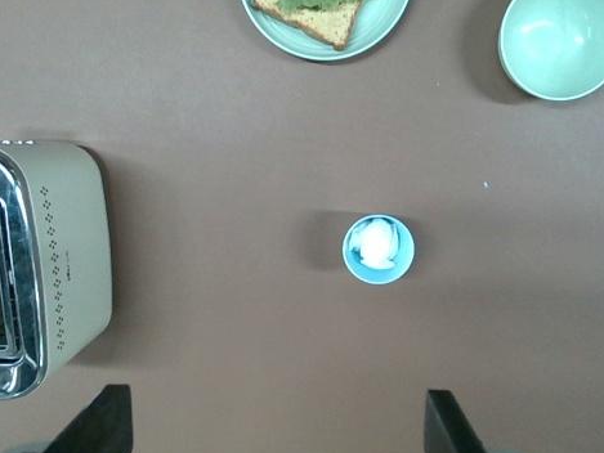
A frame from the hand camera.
- estimated depth of the toaster at (x=4, y=268) (centimeters): 47.5
- nearer item, the surface at (x=93, y=427) vs the surface at (x=283, y=290): surface at (x=93, y=427)
- the toaster at (x=4, y=268) / the surface at (x=119, y=332) distance (centimeters): 21.5
- the surface at (x=339, y=255) camera range (centimeters): 63.0
